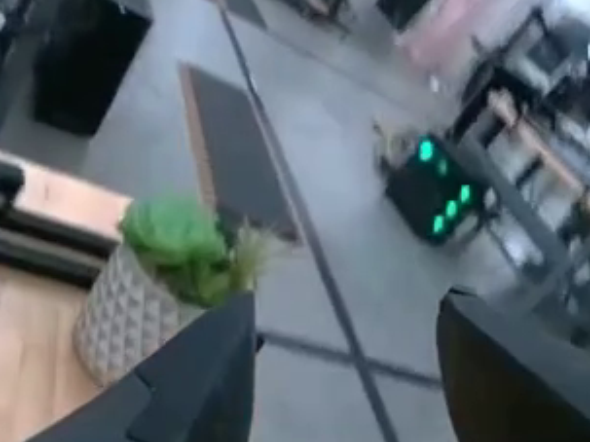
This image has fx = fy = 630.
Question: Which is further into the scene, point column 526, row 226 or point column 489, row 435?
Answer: point column 526, row 226

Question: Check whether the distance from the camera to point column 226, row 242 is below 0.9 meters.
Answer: yep

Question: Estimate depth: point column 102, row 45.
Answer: 2.42 meters

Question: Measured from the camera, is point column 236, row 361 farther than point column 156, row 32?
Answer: nope

